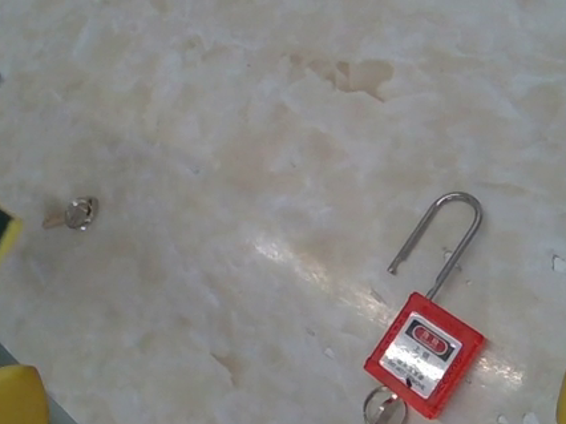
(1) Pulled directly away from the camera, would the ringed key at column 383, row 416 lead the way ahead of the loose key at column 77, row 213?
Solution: no
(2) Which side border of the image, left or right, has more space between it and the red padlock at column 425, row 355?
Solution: left
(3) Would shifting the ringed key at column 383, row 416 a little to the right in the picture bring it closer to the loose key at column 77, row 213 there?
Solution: no
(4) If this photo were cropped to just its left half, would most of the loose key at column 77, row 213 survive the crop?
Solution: yes
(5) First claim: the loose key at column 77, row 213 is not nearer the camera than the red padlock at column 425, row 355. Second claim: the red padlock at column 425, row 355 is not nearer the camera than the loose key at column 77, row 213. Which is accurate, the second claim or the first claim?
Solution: the first claim
